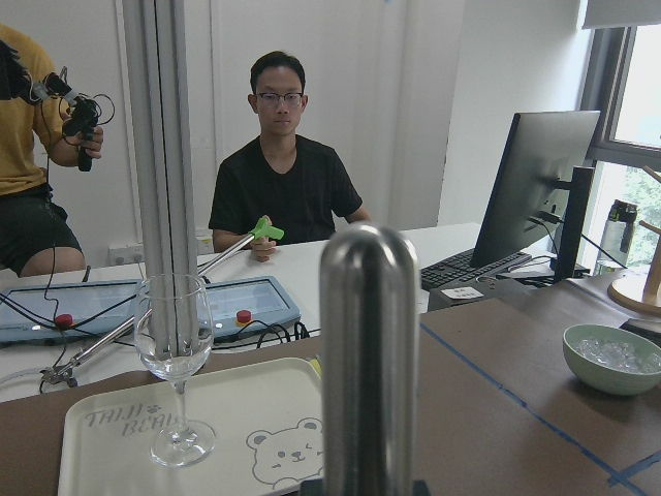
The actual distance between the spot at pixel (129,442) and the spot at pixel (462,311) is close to 59.0cm.
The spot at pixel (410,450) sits 10.2cm from the camera.
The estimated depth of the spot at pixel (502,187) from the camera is 91.9cm.
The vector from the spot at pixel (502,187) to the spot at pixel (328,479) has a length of 89.6cm.
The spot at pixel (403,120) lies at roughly 253.6cm from the camera.
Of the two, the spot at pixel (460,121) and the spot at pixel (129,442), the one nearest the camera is the spot at pixel (129,442).
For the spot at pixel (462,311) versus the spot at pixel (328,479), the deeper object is the spot at pixel (462,311).
